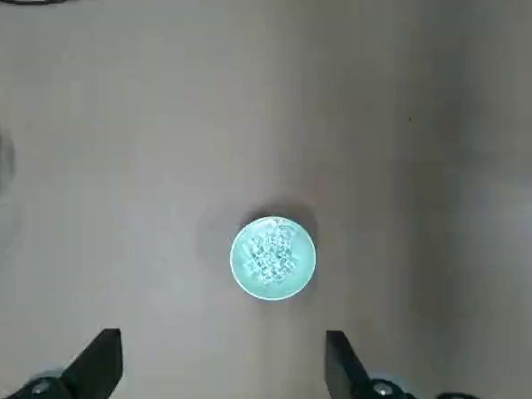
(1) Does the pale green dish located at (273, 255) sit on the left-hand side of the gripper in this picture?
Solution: No
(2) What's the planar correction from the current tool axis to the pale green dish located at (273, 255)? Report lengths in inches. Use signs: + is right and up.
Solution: 2.0, -2.4
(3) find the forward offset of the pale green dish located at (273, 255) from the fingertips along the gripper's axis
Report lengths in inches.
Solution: 17.1
